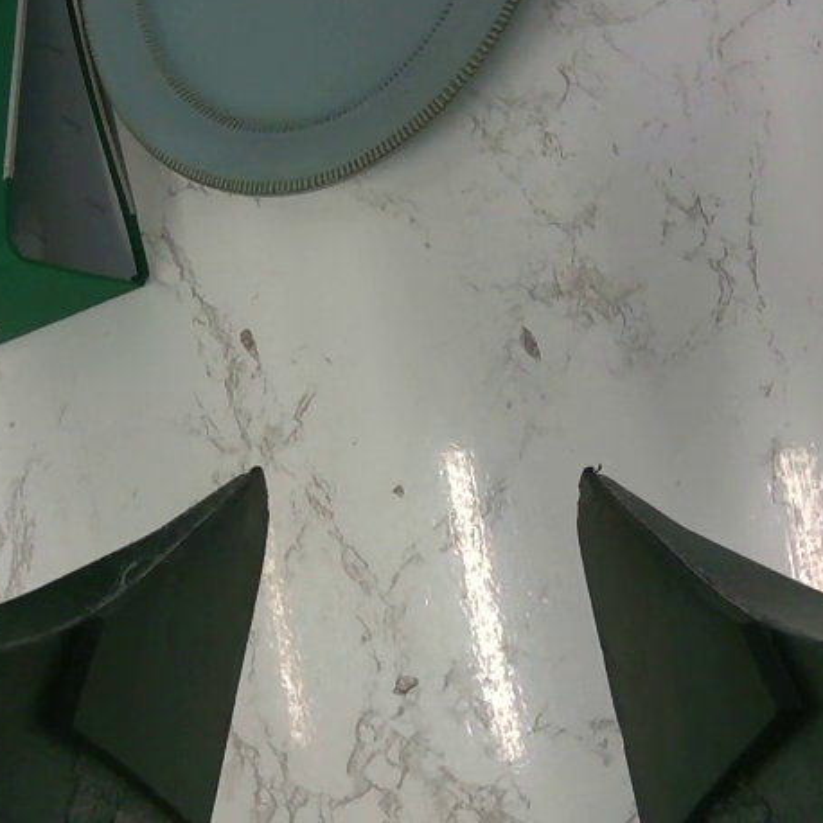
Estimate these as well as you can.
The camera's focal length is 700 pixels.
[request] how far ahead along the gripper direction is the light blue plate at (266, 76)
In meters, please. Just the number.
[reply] 0.207
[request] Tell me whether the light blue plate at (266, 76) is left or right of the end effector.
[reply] left
